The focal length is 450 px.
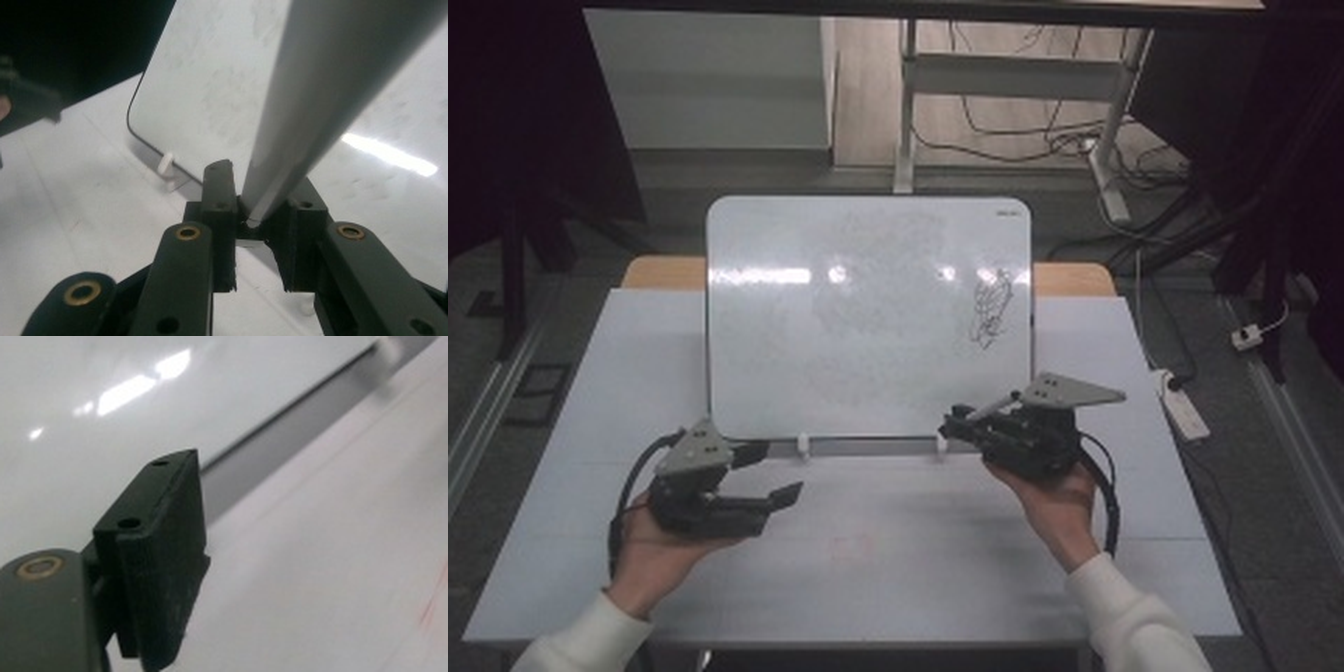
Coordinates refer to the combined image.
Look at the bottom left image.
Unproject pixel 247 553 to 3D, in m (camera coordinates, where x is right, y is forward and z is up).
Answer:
(0.012, 0.218, -0.024)

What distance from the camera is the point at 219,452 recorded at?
0.217 m

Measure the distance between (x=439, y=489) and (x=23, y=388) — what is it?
0.669 ft

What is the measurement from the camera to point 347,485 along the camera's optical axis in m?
0.242

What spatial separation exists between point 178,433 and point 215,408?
0.076 ft

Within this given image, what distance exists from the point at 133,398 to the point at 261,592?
101mm

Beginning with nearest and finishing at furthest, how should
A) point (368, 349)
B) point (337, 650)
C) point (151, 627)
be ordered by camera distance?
point (151, 627), point (337, 650), point (368, 349)

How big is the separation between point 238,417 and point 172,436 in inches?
1.40

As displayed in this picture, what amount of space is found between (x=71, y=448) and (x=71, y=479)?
12 mm

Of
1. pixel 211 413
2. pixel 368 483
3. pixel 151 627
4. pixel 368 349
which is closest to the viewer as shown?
pixel 151 627

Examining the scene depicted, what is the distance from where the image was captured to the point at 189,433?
0.211 m

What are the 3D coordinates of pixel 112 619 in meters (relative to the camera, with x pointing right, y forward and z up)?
(-0.019, 0.084, -0.021)

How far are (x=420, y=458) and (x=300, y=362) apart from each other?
0.296 ft

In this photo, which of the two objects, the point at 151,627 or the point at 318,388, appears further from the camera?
the point at 318,388

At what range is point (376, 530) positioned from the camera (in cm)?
22.2

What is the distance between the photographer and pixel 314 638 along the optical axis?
0.189m

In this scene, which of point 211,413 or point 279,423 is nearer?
point 211,413

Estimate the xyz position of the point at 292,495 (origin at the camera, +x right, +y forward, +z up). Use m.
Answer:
(0.037, 0.239, 0.004)

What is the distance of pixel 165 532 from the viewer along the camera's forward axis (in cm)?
8.7

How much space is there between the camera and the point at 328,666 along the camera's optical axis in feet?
0.592

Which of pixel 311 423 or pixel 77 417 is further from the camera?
pixel 311 423

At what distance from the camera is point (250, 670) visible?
0.182m

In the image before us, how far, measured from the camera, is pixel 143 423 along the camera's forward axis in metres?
0.203
